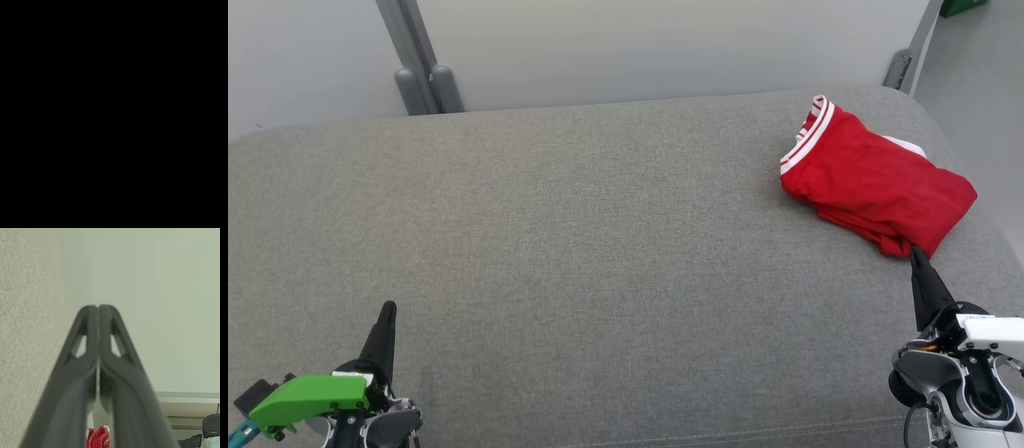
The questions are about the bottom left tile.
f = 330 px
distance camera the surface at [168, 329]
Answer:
818 mm.
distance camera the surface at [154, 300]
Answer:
771 mm.
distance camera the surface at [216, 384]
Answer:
903 mm.
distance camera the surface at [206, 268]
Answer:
713 mm.
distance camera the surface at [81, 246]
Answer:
713 mm.
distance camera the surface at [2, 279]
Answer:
248 mm.
